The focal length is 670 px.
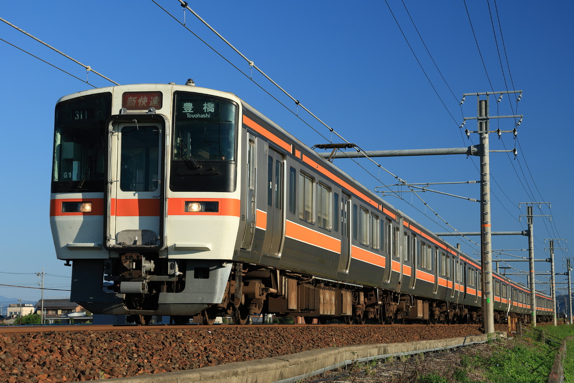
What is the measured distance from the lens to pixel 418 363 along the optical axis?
9.63 meters

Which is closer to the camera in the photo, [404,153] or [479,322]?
[404,153]

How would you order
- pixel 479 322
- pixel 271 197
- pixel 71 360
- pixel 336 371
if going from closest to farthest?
pixel 71 360, pixel 336 371, pixel 271 197, pixel 479 322

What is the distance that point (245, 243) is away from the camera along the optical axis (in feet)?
30.3

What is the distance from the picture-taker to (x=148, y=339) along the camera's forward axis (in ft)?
22.2

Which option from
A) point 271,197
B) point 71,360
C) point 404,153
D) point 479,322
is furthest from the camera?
point 479,322

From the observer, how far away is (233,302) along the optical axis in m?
9.54

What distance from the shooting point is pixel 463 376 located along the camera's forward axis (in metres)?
8.32

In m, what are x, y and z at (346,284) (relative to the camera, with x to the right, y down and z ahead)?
(1.32, 2.07, 14.97)

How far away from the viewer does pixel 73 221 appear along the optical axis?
29.2ft

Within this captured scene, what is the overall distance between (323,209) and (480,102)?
12656 mm

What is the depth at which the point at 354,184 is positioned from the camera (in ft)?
51.1

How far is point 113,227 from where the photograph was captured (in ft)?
28.7

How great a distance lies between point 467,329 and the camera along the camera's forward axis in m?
22.3

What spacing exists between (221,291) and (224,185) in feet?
4.51

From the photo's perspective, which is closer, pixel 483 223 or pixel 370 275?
pixel 370 275

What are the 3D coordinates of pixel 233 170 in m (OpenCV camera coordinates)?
(-0.71, -0.28, 8.86)

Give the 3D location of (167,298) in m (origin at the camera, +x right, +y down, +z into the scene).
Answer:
(-1.56, 1.39, 8.69)

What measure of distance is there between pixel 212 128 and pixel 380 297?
10.8m

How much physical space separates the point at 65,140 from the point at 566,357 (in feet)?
43.2

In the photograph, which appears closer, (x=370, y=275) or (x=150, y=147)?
(x=150, y=147)

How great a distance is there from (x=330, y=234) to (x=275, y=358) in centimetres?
706

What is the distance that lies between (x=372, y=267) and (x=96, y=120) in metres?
9.38
